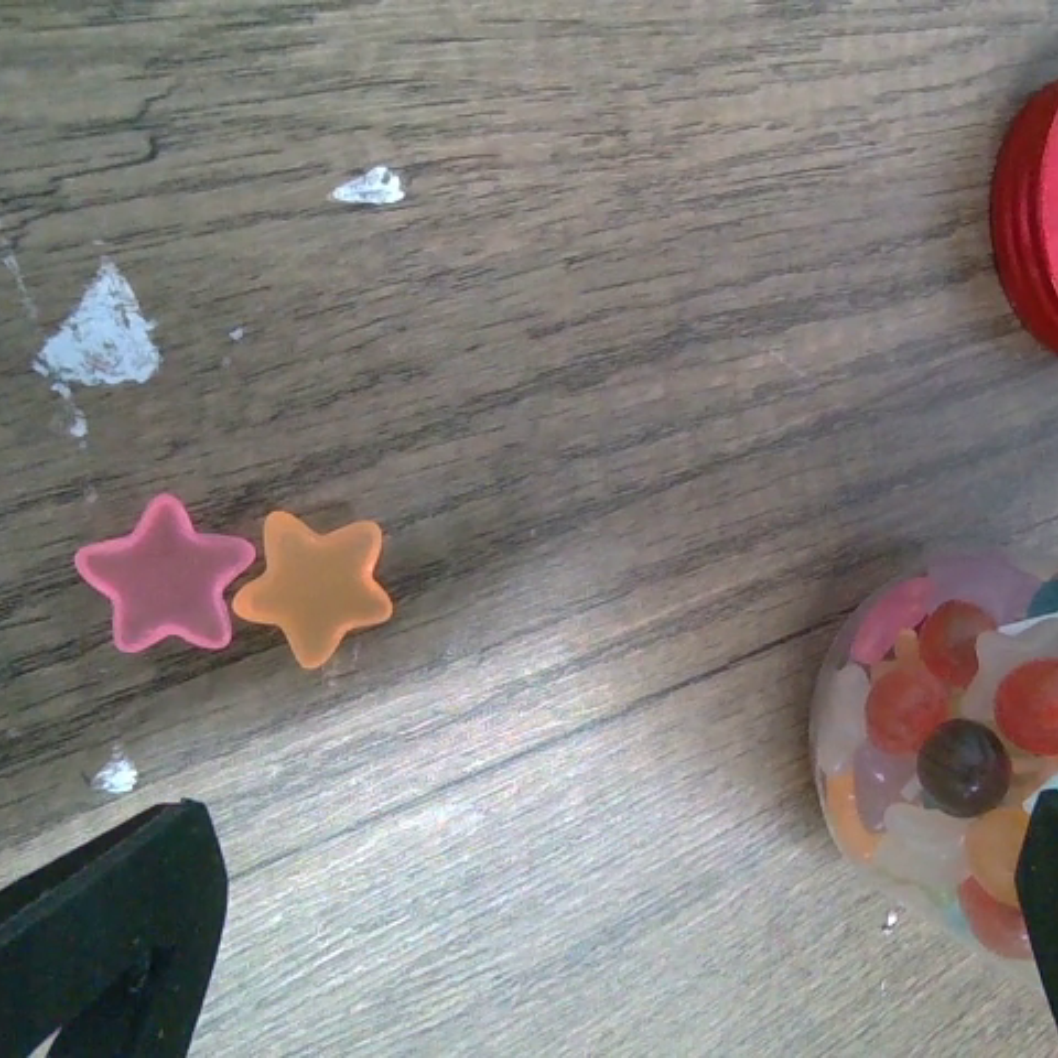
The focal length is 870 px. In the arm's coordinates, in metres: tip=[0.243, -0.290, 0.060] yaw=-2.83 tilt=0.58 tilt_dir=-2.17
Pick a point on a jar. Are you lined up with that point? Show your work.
Jar: at (997, 677)
Where the gripper would land: (477, 724)
Gap right in the picture ≈ 0.073 m
Gap up in the picture ≈ 0.007 m
Picture right, in the arm's axes = (cos(yaw), sin(yaw)) = (cos(-2.83), sin(-2.83)) = (-0.952, -0.307)
Picture up, in the arm's axes = (-sin(yaw), cos(yaw)) = (0.307, -0.952)
Move = gap right * picture right + gap up * picture up = 0.073 * (-0.952, -0.307) + 0.007 * (0.307, -0.952) = (-0.067, -0.029) m
New position = tip + move = (0.243, -0.290) + (-0.067, -0.029) = (0.176, -0.319) m
Length of the move = sqrt((-0.067)^2 + (-0.029)^2) = 0.073 m
Lined up (within 0.02 m)? 0.073 >= 0.02, so no
